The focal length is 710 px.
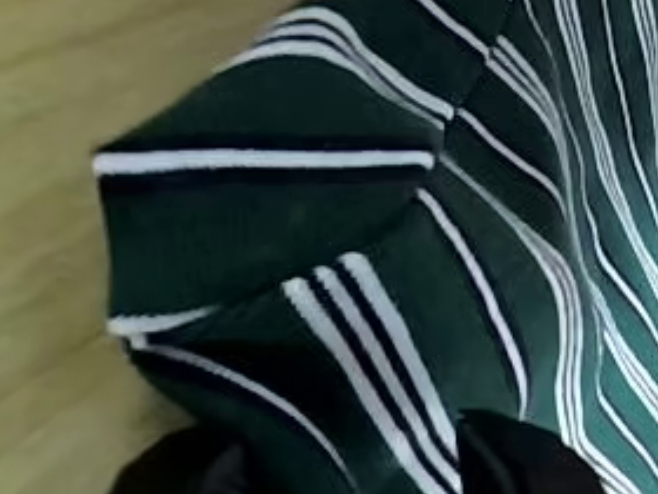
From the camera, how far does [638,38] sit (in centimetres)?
20.8

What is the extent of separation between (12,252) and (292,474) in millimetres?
43

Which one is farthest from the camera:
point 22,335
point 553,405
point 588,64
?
point 588,64

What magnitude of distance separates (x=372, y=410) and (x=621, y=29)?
14.6 cm

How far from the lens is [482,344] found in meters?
0.119

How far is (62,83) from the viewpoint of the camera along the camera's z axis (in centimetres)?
9.3

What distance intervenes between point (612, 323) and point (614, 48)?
0.073m

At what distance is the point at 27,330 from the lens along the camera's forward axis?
8.1 centimetres

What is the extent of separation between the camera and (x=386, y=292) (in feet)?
0.343

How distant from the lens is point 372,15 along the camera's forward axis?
0.386 ft

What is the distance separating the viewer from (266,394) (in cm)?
9.1

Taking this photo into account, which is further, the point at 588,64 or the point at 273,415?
the point at 588,64

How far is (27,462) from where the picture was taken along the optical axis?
0.254 feet

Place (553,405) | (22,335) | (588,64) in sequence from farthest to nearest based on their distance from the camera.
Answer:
(588,64), (553,405), (22,335)

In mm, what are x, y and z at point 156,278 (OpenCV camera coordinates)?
(-21, 4, 89)

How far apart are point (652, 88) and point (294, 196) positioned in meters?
0.160

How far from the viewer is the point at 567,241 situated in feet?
0.488

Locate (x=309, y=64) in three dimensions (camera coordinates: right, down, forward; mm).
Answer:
(-3, -26, 109)

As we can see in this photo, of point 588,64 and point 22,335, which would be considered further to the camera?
point 588,64

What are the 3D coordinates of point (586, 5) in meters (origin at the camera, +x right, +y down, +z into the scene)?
(0.062, -0.057, 0.179)

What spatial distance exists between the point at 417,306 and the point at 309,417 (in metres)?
0.026

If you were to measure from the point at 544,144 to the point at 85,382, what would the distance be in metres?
0.103
